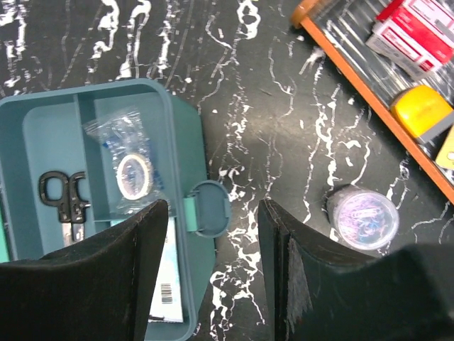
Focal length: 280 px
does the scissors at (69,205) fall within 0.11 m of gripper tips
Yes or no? No.
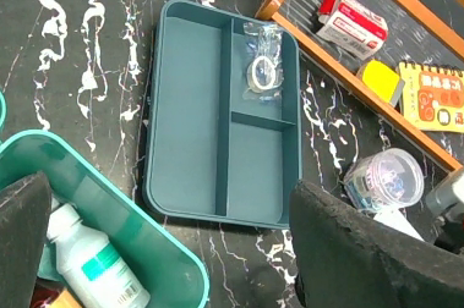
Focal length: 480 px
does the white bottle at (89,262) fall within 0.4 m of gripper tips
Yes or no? Yes.
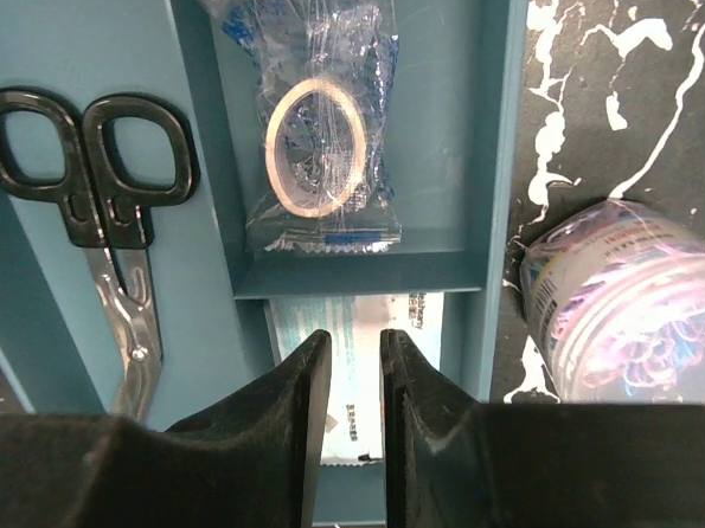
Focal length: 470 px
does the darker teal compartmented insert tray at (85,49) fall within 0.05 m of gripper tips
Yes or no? No.
